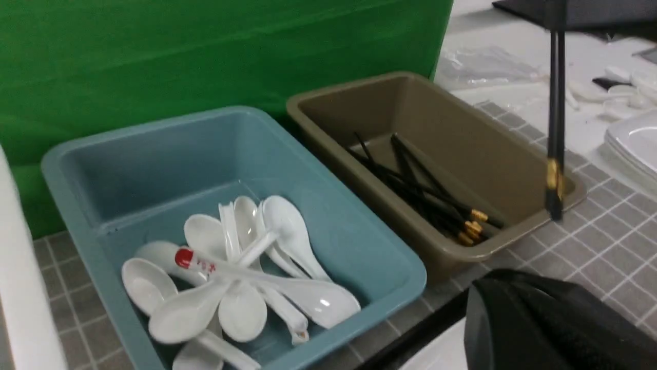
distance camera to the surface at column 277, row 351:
40cm
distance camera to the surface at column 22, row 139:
41cm
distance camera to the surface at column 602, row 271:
54cm
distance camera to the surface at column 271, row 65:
52cm
